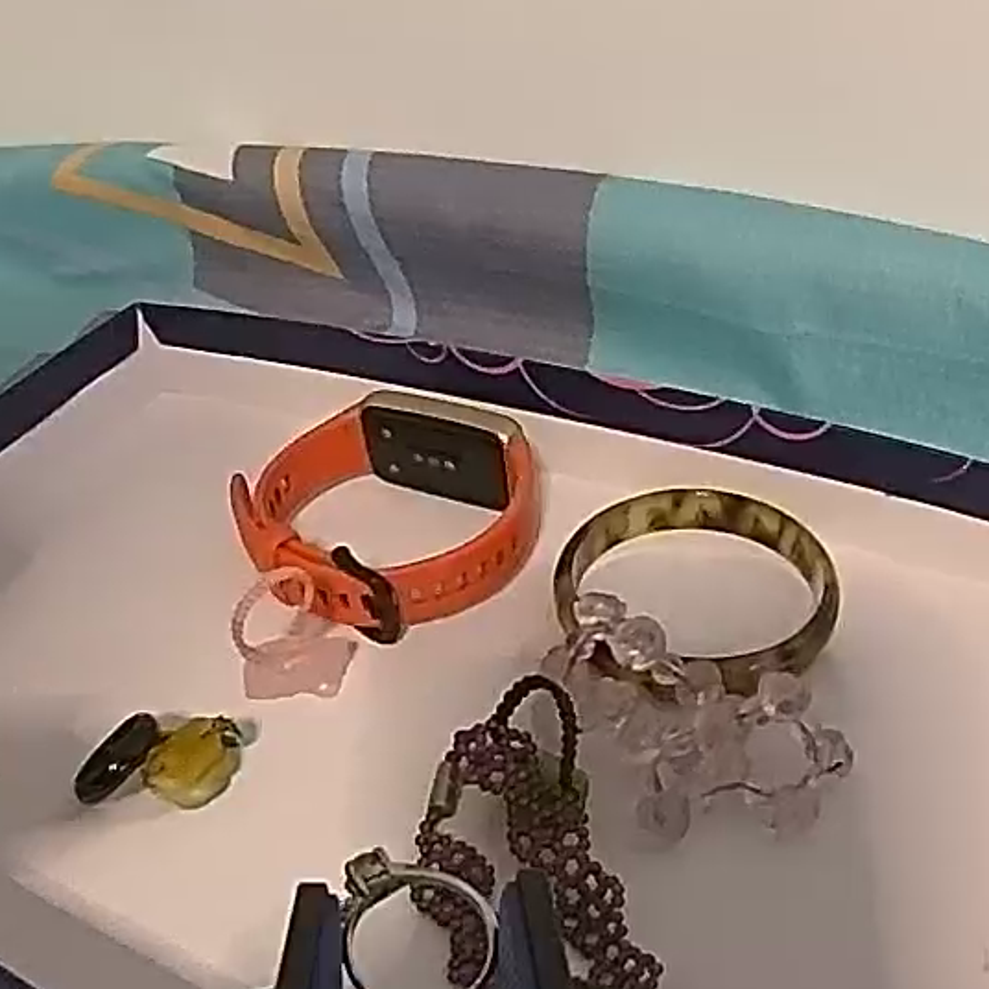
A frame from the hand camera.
If the robot shifts sideways to the camera's left, does it go away from or toward the yellow charm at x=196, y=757?
[a] away from [b] toward
Answer:
[b]
If the image's left-right axis were reversed, which side of the yellow charm would the orange watch be on: right or left?
[a] left [b] right
Answer:
[a]
Reading the image line by line, starting at the top like a page of text, which of the orange watch or the yellow charm comes earlier?
[a] the yellow charm [b] the orange watch
Answer:
[b]
Picture a shutter sliding down over the image from the top. Which gets covered first: the yellow charm or the orange watch?
[a] the yellow charm [b] the orange watch
Answer:
[b]
